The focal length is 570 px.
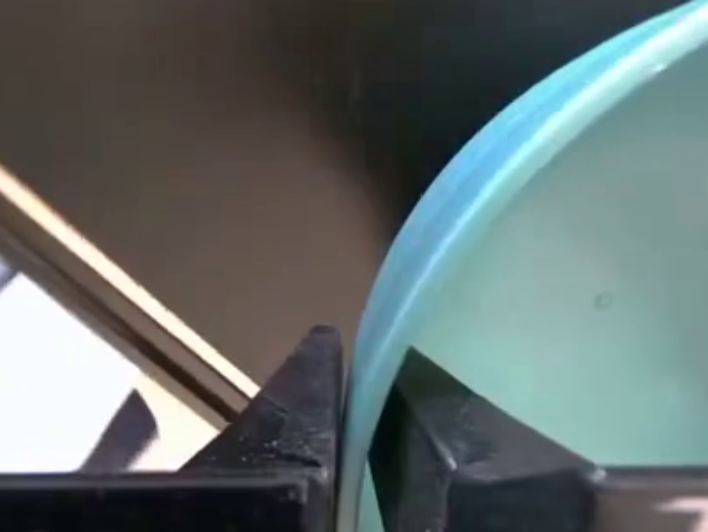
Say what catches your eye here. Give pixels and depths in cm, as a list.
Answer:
- round teal plastic bowl (627, 243): 12.2 cm

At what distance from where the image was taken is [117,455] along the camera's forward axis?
216 mm

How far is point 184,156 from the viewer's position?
0.15m

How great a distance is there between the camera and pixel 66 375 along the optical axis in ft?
0.65

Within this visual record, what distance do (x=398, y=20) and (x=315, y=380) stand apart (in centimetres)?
9.1

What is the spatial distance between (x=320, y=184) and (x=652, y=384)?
0.308ft

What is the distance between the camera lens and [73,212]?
0.542 feet

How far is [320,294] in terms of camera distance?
0.562ft

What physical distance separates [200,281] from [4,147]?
6.8 centimetres

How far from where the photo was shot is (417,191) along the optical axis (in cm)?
15.3

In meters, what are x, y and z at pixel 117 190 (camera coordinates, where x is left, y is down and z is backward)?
(0.068, -0.022, -0.160)

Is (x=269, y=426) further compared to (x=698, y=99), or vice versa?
(x=698, y=99)

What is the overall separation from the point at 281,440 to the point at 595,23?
0.380ft

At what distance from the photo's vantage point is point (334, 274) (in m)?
0.17

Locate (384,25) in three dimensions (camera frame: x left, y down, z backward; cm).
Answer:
(-0.7, -5.6, -13.3)

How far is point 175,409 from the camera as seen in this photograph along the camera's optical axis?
0.656 feet

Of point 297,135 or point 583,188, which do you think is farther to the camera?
point 297,135

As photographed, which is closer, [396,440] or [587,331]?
[396,440]
